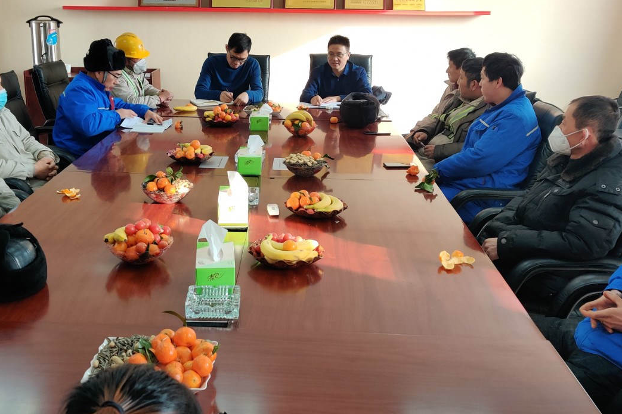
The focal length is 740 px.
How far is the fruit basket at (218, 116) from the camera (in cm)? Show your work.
Endpoints: (202, 115), (239, 114)
Physical span: about 24.1 cm
Span in pixels = sqrt((239 - 202)^2 + (115 - 114)^2) = 37 px
Distance = focal length * physical span / span in pixels = 740 * 24.1 / 37 = 482.0 cm
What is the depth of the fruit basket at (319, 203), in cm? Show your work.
Endpoints: (286, 200), (346, 208)
Physical span: about 24.3 cm
Span in pixels = sqrt((346 - 286)^2 + (208 - 200)^2) = 61 px
Distance = focal length * physical span / span in pixels = 740 * 24.3 / 61 = 294.8 cm
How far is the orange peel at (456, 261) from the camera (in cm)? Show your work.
Endpoints: (439, 261), (475, 260)
Physical span: about 11.9 cm
Span in pixels = sqrt((475 - 439)^2 + (261 - 260)^2) = 36 px
Distance = focal length * physical span / span in pixels = 740 * 11.9 / 36 = 244.6 cm
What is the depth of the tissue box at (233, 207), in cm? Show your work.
Endpoints: (227, 187), (227, 229)
Physical span: about 16.7 cm
Span in pixels = 229 - 187 = 42 px
Distance = focal length * physical span / span in pixels = 740 * 16.7 / 42 = 294.2 cm
